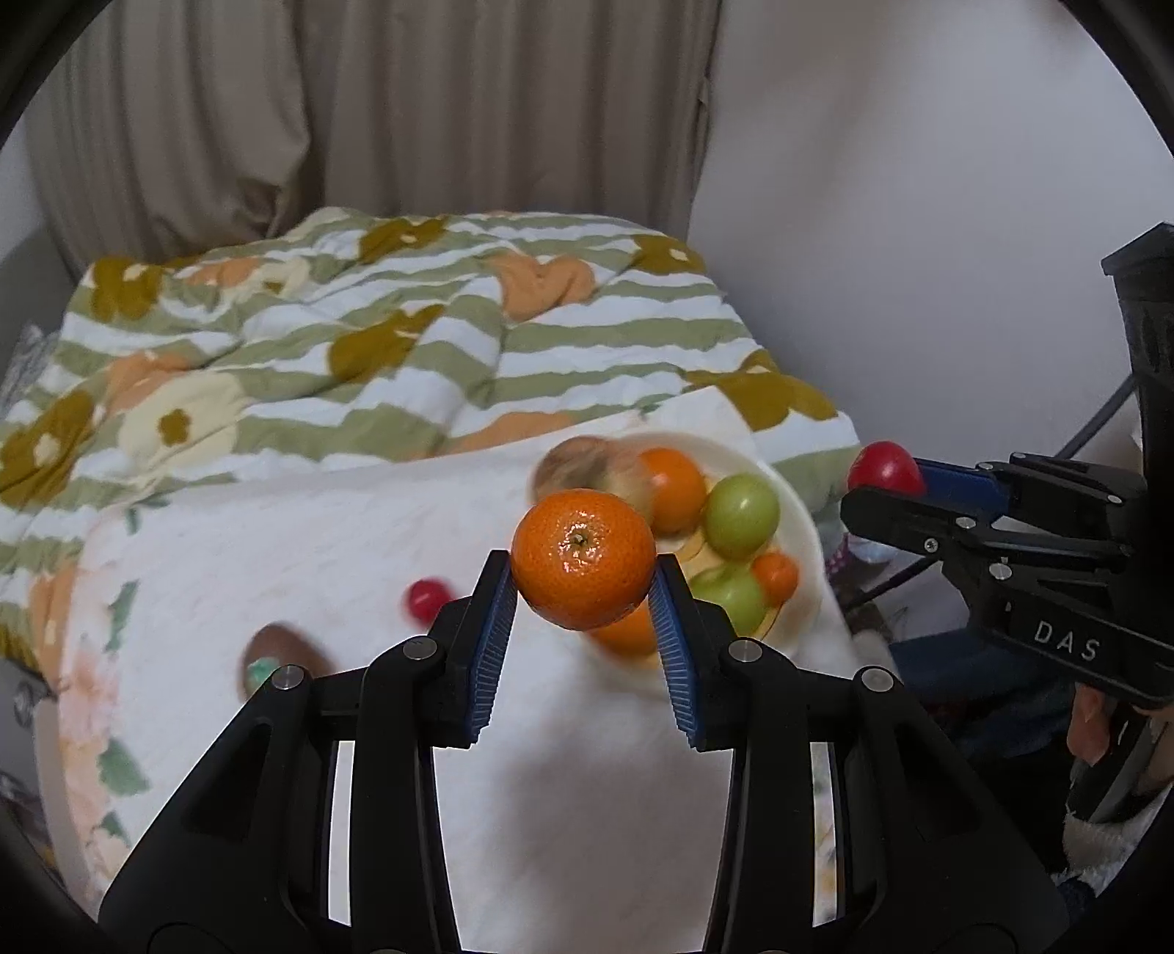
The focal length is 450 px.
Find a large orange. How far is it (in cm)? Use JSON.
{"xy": [585, 551], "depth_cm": 9.9}
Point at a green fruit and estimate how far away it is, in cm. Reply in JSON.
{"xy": [743, 505], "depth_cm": 28.2}
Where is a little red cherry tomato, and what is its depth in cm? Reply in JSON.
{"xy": [425, 597], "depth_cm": 24.3}
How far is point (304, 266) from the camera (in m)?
0.811
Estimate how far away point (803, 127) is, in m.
0.694
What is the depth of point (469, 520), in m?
0.311
